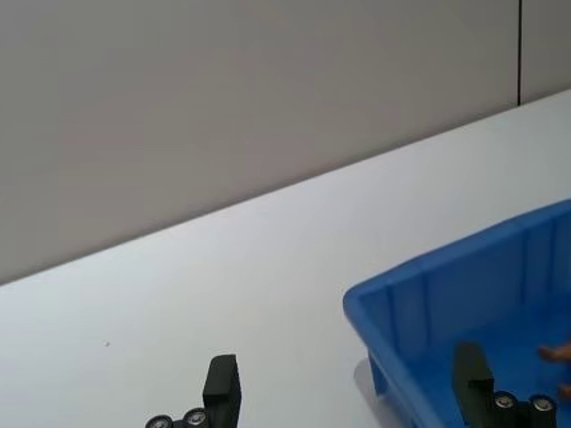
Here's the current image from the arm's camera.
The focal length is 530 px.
Q1. camera to the point at 383,63 distance pls
Roughly is fine.
A1. The depth is 527 mm.

Q2. Can you estimate how far the point at 406,254 is from the point at 154,127? Roughly is fine.
A2. Estimated: 249 mm.

Q3. What distance separates the point at 330,74 from the camera? Roughly is fine.
A3. The camera is 513 mm from the point at 330,74.

Q4. Which one is more in the foreground, the point at 542,60 or the point at 154,127?
A4. The nearer one is the point at 154,127.

Q5. So how far away from us is the point at 406,254 in this picture? Roughly is fine.
A5. Maybe 428 mm.

Q6. What's the range from the camera to the point at 150,284? Roughly is fine.
A6. 453 mm, roughly.

Q7. I want to know how far the point at 154,42 is from the camera. Roughly is fine.
A7. That's 445 mm.

